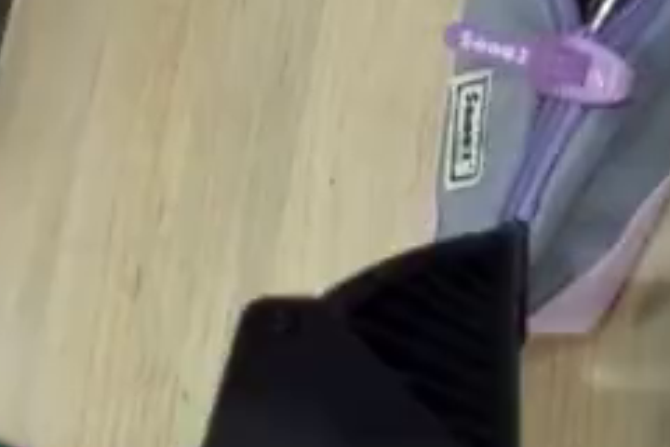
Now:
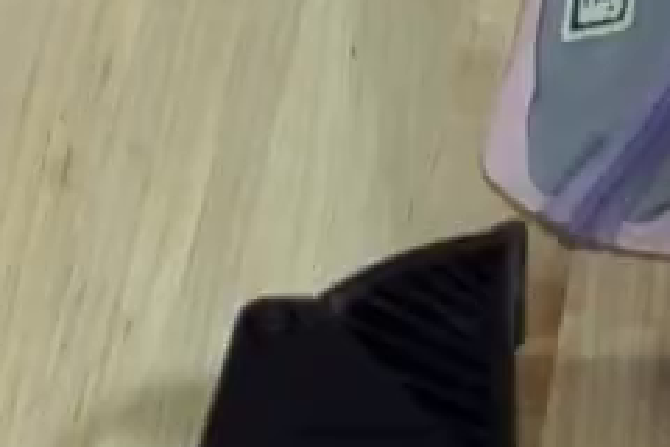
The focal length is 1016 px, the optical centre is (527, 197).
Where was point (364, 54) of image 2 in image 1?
[339, 183]
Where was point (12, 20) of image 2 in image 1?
[96, 176]
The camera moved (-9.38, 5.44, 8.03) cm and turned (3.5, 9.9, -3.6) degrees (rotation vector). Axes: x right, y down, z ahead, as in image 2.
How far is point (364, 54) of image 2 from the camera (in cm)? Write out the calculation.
In image 1: (339, 183)
Lens distortion: small
Corrected for the turn = (339, 183) rotated by (-3.5, -9.9, 3.6) degrees = (149, 228)
Parallax in x = 149 - 364 = -215 px
Pixels from centre = 149 - 527 = -378 px
Depth = (focal length * move right - pixels from centre * move ahead) / parallax = (1016 * (-9.38) - (-378) * 8.03) / (-215) = (-9530.08 - (-3035.34)) / (-215) = -6494.74 / (-215) = 30.2 cm
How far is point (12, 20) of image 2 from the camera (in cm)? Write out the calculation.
In image 1: (96, 176)
Lens distortion: small
Corrected for the turn = (96, 176) rotated by (-3.5, -9.9, 3.6) degrees = (-129, 204)
Parallax in y = 204 - 20 = 184 px
Pixels from centre = 204 - 197 = 7 px
Depth = (focal length * move down - pixels from centre * move ahead) / parallax = (1016 * 5.44 - 7 * 8.03) / 184 = (5527.04 - 56.21) / 184 = 5470.83 / 184 = 29.7 cm
